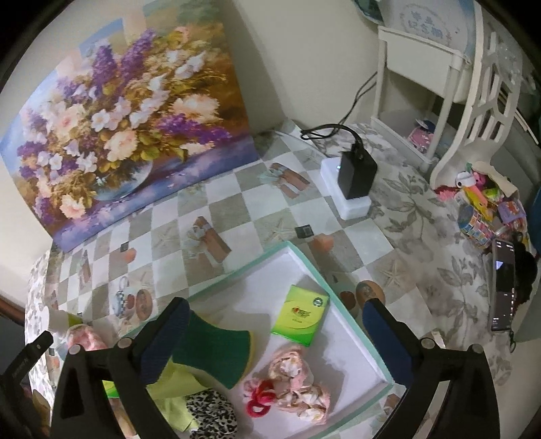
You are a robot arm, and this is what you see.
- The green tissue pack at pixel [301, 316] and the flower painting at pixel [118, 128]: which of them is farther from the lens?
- The flower painting is further.
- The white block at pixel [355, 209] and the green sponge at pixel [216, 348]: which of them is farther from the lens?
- The white block is further.
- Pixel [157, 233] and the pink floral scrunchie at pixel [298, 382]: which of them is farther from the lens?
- Pixel [157, 233] is further.
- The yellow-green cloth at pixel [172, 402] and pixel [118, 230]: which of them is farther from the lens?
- Pixel [118, 230] is further.
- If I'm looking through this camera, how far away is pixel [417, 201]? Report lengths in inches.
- That's 12.1 in.
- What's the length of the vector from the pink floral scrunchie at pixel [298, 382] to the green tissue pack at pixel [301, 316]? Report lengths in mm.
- Looks like 75 mm.
